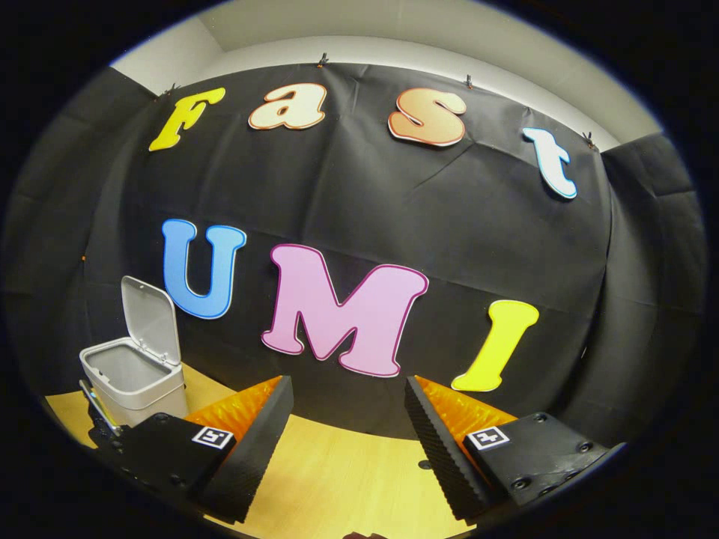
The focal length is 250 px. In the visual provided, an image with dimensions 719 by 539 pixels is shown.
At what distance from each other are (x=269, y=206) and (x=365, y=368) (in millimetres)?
578

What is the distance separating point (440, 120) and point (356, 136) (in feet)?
0.840

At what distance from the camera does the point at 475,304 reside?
21.93 inches

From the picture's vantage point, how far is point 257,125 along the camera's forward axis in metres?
0.574

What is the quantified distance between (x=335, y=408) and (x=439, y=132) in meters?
1.017

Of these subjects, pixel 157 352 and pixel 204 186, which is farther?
pixel 204 186

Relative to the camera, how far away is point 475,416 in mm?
83

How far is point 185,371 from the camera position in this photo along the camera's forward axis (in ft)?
2.368

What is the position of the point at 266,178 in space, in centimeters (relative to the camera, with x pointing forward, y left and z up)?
(58.9, 25.8, 29.3)

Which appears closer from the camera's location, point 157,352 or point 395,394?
point 157,352

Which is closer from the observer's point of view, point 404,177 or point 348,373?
point 404,177

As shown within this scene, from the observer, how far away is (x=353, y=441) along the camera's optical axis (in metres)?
0.644

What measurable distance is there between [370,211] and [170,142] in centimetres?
90.0

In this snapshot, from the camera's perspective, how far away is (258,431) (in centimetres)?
7.3

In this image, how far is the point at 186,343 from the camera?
70.3 cm

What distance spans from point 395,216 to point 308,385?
0.624m

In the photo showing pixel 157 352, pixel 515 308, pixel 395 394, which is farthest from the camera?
pixel 395 394

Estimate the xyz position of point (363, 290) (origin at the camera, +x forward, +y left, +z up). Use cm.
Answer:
(58.7, -1.0, -5.8)

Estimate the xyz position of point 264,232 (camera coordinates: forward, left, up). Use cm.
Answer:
(60.5, 25.6, 11.6)

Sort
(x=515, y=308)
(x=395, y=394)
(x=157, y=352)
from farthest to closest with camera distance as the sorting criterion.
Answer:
1. (x=395, y=394)
2. (x=515, y=308)
3. (x=157, y=352)

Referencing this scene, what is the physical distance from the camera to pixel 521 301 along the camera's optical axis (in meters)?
0.537

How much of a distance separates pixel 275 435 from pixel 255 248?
1.971 feet

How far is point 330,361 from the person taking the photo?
634 mm
